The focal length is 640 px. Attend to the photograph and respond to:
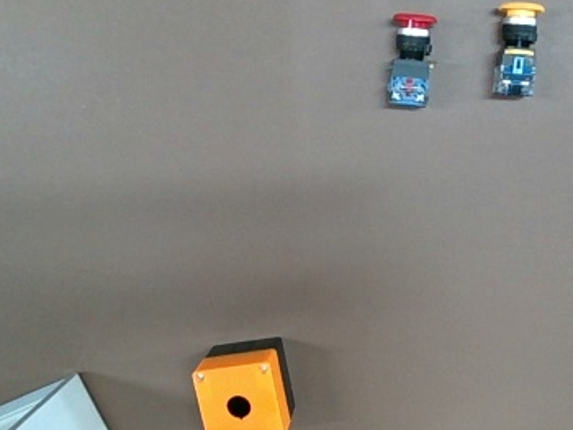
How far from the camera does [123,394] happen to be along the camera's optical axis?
2.201ft

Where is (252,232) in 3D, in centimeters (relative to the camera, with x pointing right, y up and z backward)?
(-3.0, -1.7, -61.6)

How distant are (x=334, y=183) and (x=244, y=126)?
0.323ft

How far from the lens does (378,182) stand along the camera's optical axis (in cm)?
58.5

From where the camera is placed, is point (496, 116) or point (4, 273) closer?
point (496, 116)

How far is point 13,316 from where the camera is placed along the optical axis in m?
0.676

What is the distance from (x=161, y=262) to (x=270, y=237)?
4.37 inches

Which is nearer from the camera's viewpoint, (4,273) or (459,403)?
(459,403)

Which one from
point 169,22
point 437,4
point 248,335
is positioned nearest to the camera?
point 437,4

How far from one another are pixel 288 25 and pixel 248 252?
0.705ft

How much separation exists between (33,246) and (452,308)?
41.2 centimetres

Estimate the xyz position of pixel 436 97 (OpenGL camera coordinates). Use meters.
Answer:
(0.136, 0.107, -0.562)

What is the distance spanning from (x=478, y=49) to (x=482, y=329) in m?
0.264

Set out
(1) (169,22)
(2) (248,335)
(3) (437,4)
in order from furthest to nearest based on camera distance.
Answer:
(2) (248,335), (1) (169,22), (3) (437,4)

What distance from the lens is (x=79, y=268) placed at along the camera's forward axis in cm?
65.4

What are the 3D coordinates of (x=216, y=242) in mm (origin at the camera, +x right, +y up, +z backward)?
(-65, -27, -624)

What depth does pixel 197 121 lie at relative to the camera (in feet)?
1.987

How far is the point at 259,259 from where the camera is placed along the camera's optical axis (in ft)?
2.032

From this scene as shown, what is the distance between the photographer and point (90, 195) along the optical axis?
0.637m

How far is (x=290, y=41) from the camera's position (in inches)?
22.71

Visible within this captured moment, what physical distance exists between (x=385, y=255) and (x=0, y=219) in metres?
0.375

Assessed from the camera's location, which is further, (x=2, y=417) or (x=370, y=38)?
(x=2, y=417)

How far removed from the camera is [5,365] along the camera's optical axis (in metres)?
0.688
